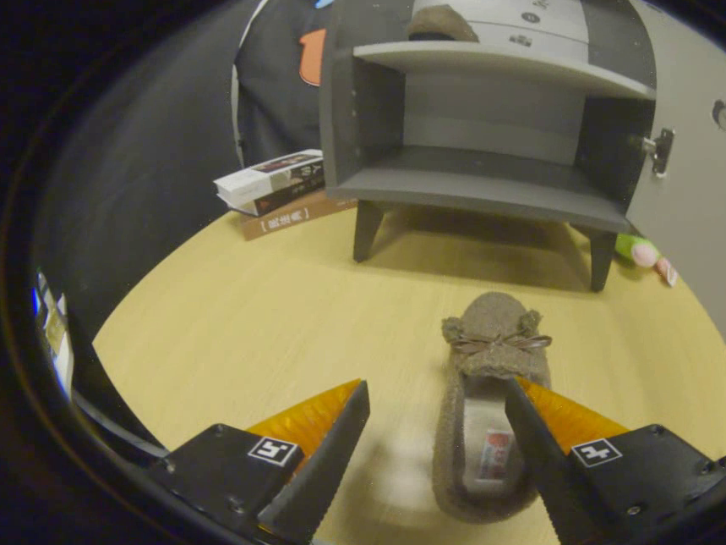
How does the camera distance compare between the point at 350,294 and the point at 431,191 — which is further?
the point at 350,294

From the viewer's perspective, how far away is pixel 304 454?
8.0 cm

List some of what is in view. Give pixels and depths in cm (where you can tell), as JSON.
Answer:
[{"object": "wooden tabletop", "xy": [242, 326], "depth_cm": 32.0}, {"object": "grey shoe cabinet", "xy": [477, 123], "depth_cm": 42.9}, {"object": "brown fuzzy slipper", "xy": [488, 410]}]

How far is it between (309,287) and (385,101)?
0.35 metres

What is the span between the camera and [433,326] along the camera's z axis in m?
0.29

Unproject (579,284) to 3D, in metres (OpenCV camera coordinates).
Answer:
(0.302, 0.017, 0.305)

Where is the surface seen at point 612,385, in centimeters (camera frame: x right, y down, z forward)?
(24.6, 13.5, 17.3)

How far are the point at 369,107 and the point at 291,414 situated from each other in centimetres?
40.0

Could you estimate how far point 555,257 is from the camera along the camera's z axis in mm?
361

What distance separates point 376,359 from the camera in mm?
261

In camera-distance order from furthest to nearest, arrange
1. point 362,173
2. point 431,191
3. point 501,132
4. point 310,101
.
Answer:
point 310,101 > point 501,132 > point 362,173 > point 431,191

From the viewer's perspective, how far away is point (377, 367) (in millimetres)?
252

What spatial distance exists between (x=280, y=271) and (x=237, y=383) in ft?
0.67

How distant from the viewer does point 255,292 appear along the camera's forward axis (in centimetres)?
37.2

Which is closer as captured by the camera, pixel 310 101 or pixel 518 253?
pixel 518 253

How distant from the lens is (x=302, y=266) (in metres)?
0.41

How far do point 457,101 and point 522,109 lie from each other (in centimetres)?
12.6

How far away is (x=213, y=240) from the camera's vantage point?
0.53 m
